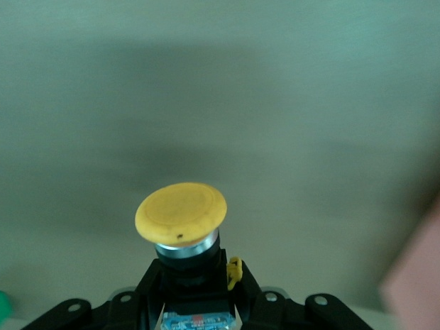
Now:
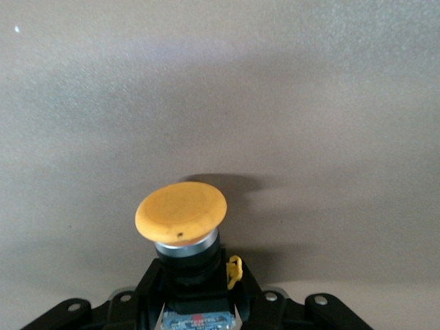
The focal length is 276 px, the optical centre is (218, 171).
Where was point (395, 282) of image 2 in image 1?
[78, 138]
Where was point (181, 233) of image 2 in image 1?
moved
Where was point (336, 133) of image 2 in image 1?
[45, 54]
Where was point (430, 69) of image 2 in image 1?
[76, 37]
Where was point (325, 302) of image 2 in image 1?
on the gripper
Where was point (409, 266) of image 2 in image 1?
[82, 130]
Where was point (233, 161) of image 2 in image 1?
[2, 55]
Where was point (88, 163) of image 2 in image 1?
out of view
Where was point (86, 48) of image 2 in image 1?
out of view
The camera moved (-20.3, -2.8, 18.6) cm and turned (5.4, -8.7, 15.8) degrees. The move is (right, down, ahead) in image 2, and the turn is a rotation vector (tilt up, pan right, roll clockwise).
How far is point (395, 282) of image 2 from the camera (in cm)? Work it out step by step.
Match in image 1: (78, 138)
Lens distortion: small
Without the rotation = (78, 138) rotated by (-5.4, 8.7, -15.8) degrees = (127, 196)
Parallax in x = 127 - 395 = -268 px
Pixels from centre = 127 - 218 = -91 px
Depth = (focal length * move right - pixels from centre * move ahead) / parallax = (276 * (-20.3) - (-91) * 18.6) / (-268) = (-5602.8 - (-1692.6)) / (-268) = -3910.2 / (-268) = 14.6 cm
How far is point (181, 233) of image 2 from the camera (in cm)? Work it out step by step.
Match in image 1: it moved, so can't triangulate
Estimated depth ≈ 11.2 cm
